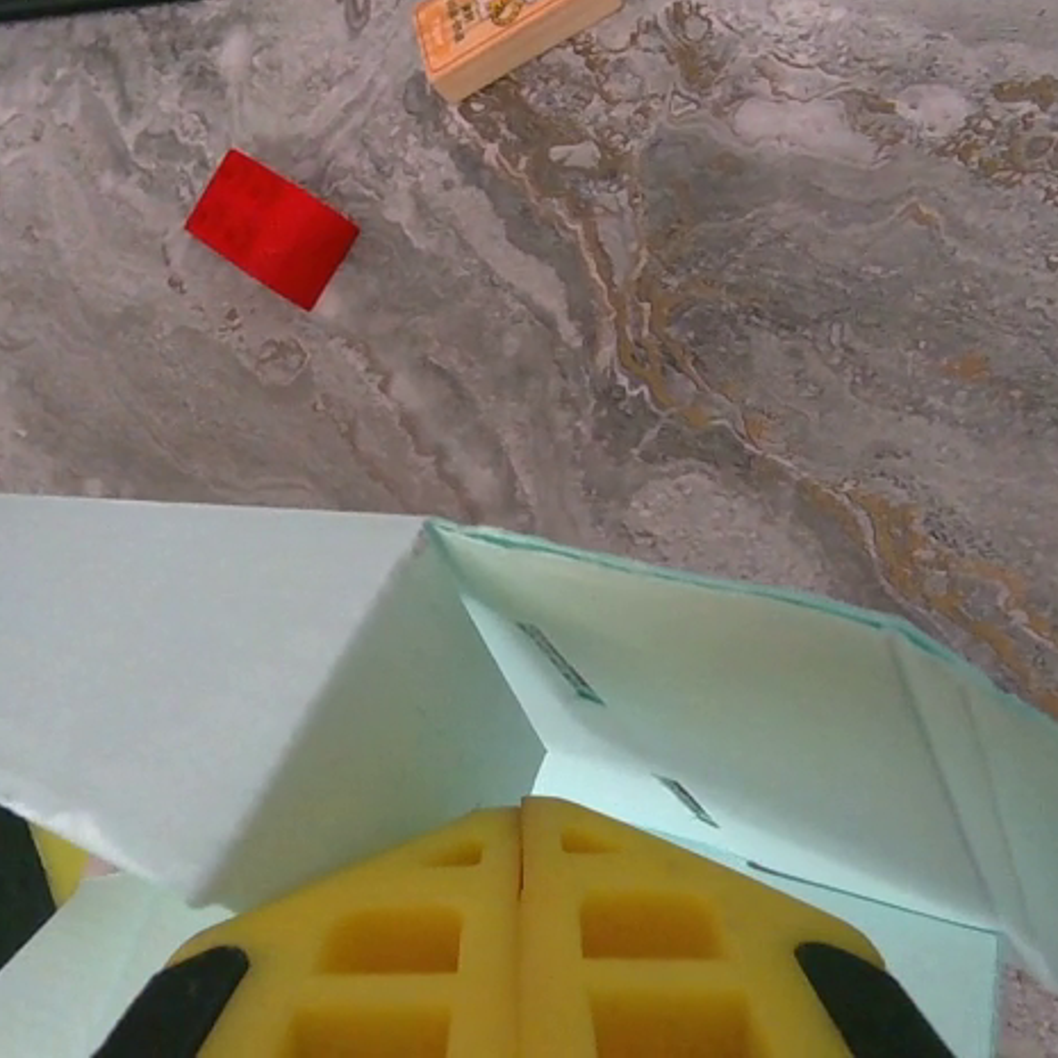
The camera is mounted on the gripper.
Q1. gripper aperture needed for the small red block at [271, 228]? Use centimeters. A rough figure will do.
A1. 3 cm

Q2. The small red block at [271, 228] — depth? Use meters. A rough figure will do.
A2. 0.28 m

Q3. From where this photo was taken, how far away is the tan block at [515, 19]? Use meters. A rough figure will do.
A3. 0.26 m

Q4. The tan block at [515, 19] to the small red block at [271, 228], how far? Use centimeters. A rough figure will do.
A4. 10 cm

